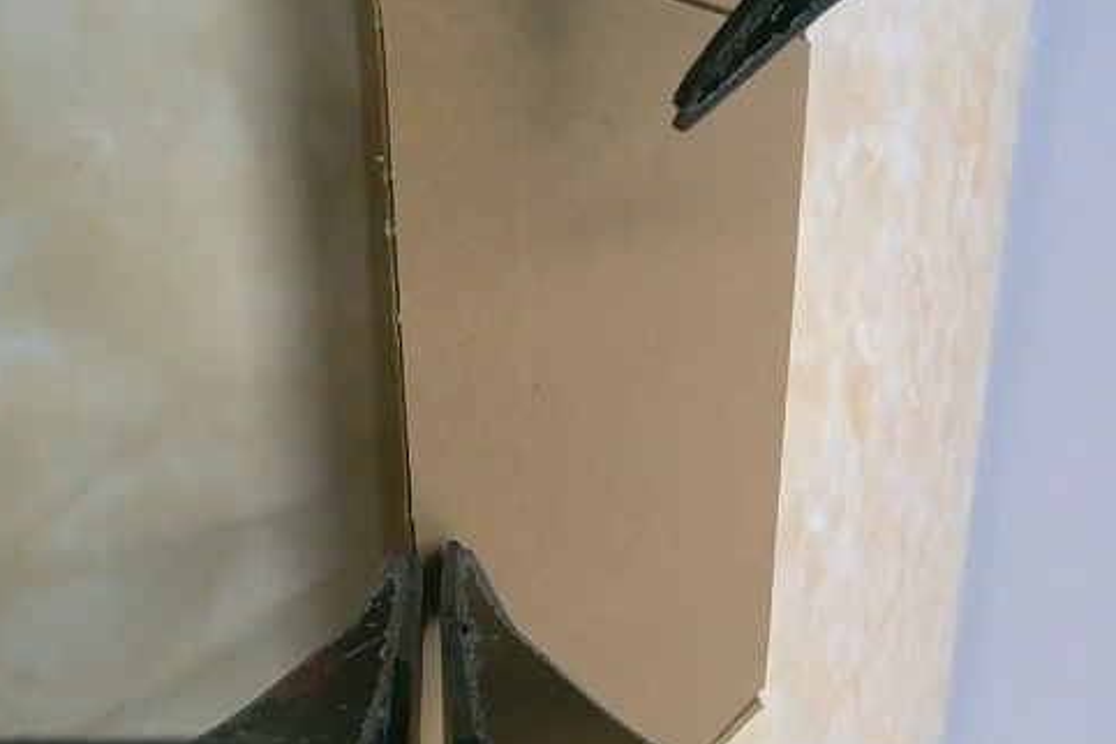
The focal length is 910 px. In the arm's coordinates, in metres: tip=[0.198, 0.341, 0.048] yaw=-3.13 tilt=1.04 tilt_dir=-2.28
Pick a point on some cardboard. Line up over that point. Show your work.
Cardboard: at (588, 264)
Spot straight below the gripper: (288, 529)
Gap right in the picture ≈ 0.066 m
Gap up in the picture ≈ 0.051 m
Picture right, in the arm's axes = (cos(yaw), sin(yaw)) = (cos(-3.13), sin(-3.13)) = (-1.000, -0.012)
Picture up, in the arm's axes = (-sin(yaw), cos(yaw)) = (0.012, -1.000)
Move = gap right * picture right + gap up * picture up = 0.066 * (-1.000, -0.012) + 0.051 * (0.012, -1.000) = (-0.065, -0.052) m
New position = tip + move = (0.198, 0.341) + (-0.065, -0.052) = (0.133, 0.289) m
Length of the move = sqrt((-0.065)^2 + (-0.052)^2) = 0.083 m
Already lined up (within 0.02 m)? 0.083 >= 0.02, so no
